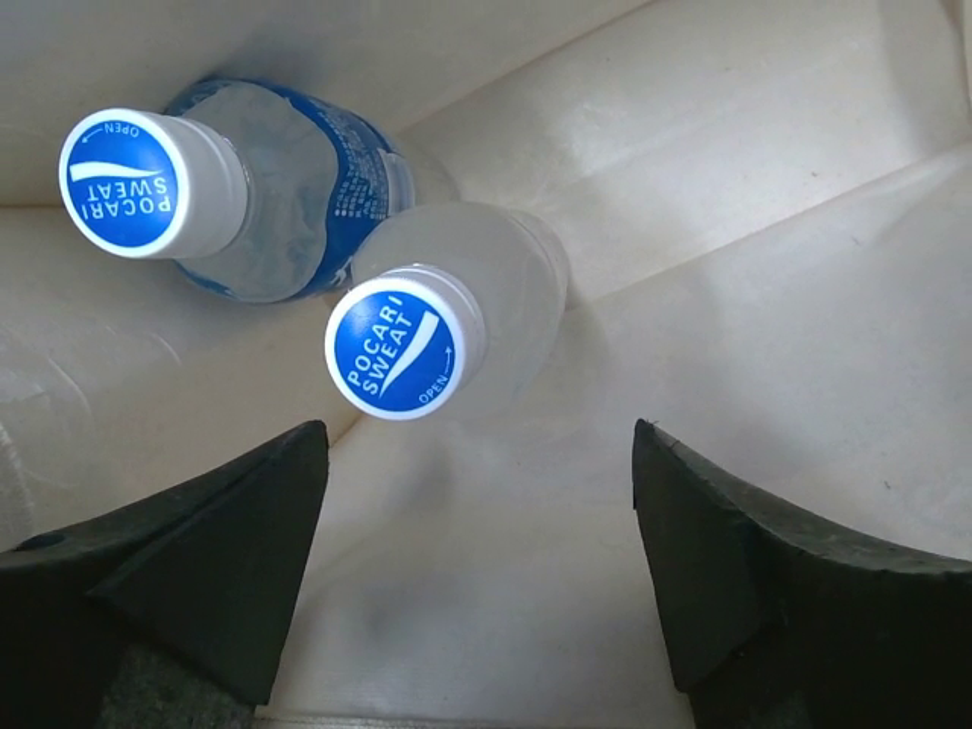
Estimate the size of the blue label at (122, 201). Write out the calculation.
True size ≈ 2.5 cm
Edges: (122, 122), (122, 245)
Apparent size = 245 - 122 = 123 px
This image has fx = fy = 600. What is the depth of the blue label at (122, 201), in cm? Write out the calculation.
Depth = focal length × true size / apparent size = 600 × 2.5 / 123 = 12.2 cm
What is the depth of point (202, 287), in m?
0.178
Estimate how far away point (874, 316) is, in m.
0.277
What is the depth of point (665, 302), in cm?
30.5
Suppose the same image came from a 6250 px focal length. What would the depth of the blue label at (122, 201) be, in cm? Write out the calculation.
Depth = focal length × true size / apparent size = 6250 × 2.5 / 123 = 127.0 cm
